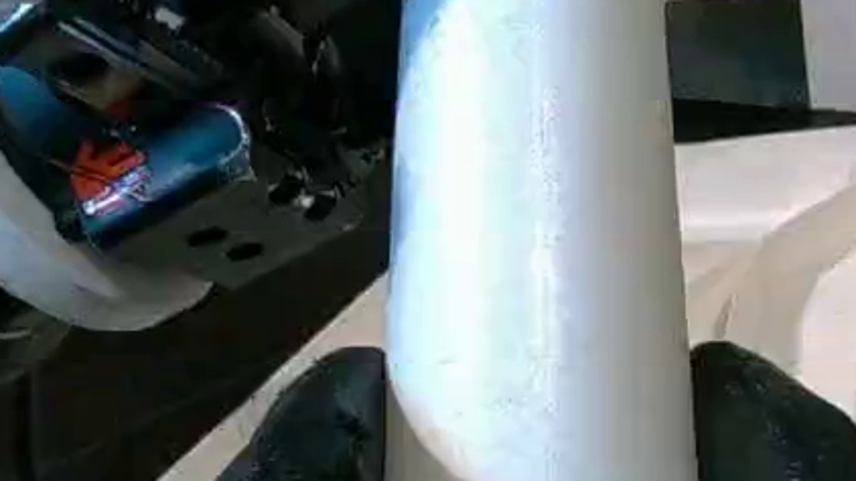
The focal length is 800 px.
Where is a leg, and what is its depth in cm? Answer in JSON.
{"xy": [530, 260], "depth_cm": 9.1}
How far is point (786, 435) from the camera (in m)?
0.082
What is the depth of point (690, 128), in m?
0.718
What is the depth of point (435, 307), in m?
0.094
